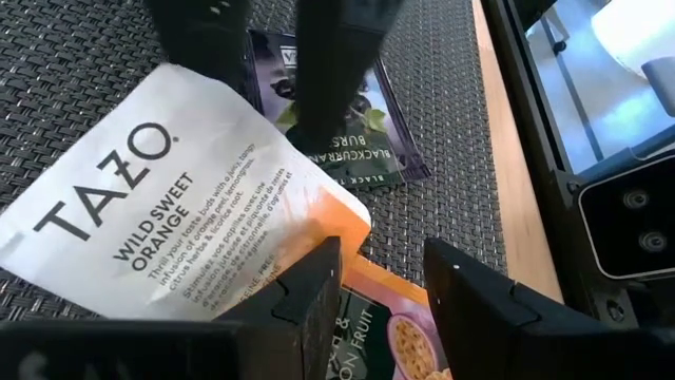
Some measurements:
How far is the Wild Sweet Orange sachet at (169, 215) to the surface at (467, 227)?
=> Just about 3.8in.
How far is the surface at (516, 234) to the surface at (380, 25)?
=> Just about 3.9in.
How far is the surface at (281, 241) to the surface at (498, 299)?
=> Just about 2.2in.
